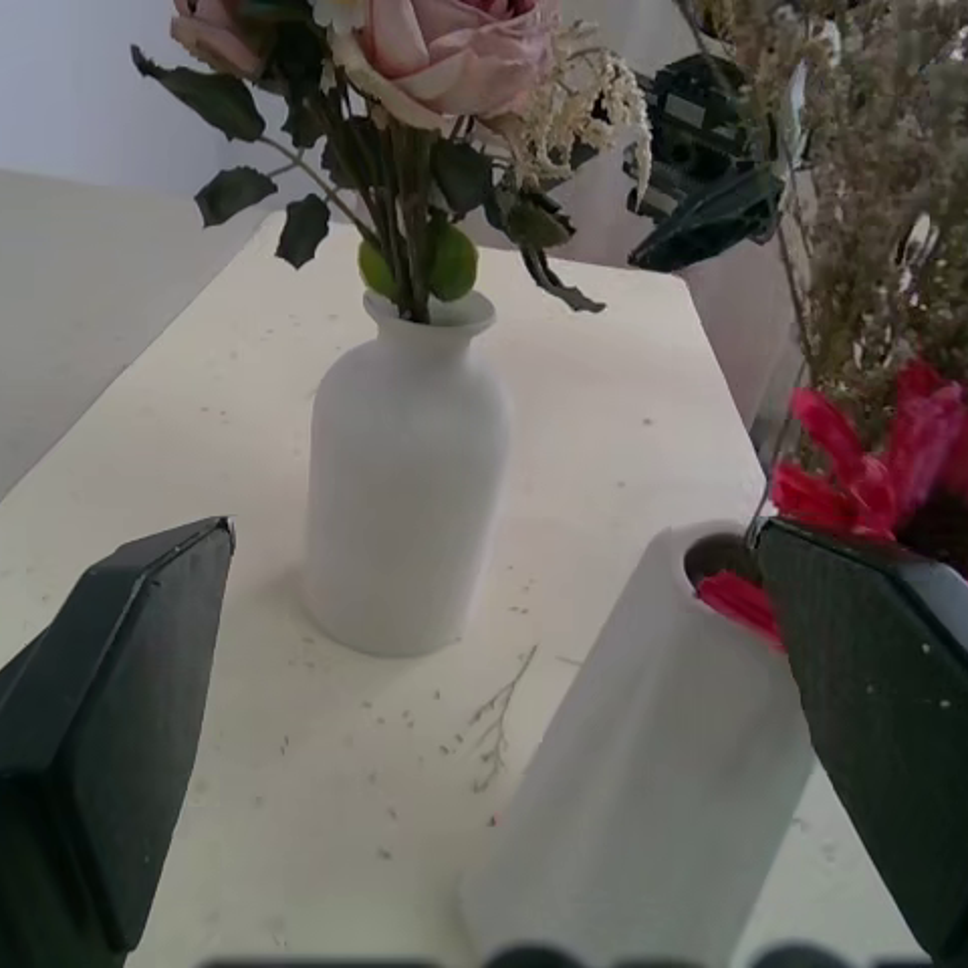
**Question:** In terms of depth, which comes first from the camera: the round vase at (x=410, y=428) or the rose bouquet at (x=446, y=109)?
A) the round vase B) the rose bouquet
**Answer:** B

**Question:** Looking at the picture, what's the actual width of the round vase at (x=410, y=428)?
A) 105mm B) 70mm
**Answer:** B

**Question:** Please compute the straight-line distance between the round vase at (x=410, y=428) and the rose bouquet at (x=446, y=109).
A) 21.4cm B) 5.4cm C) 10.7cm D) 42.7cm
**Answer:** C

